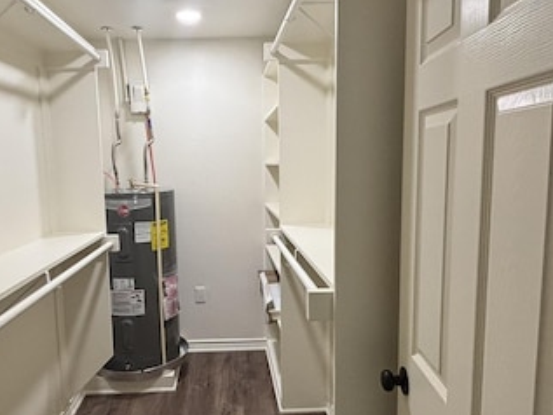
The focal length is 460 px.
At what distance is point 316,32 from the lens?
2364 mm

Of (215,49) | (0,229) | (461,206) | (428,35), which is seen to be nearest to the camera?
(461,206)

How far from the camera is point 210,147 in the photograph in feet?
10.7

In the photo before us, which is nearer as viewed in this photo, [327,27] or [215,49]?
[327,27]

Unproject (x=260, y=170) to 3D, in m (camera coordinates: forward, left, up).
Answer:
(3.30, 0.13, 0.27)

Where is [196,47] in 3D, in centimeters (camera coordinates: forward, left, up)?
(318, 58, 111)

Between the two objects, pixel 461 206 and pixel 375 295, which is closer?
pixel 461 206

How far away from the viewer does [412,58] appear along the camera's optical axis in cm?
106

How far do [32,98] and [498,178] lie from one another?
2.38 metres

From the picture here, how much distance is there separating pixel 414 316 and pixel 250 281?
2.41 m

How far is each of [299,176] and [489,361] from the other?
190 cm

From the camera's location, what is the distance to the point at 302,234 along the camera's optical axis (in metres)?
2.27

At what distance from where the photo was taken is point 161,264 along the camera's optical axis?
285 centimetres

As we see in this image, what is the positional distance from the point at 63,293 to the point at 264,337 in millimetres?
1555

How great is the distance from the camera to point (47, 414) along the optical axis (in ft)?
7.37

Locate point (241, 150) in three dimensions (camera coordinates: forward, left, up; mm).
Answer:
(3277, 269, 405)

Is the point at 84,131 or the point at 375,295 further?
the point at 84,131

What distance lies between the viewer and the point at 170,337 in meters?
2.93

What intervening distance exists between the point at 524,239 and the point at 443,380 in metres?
0.39

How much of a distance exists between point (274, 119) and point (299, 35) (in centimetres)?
68

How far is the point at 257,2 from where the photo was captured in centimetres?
250

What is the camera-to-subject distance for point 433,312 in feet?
3.13

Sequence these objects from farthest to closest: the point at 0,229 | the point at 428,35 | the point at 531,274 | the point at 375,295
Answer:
1. the point at 0,229
2. the point at 375,295
3. the point at 428,35
4. the point at 531,274
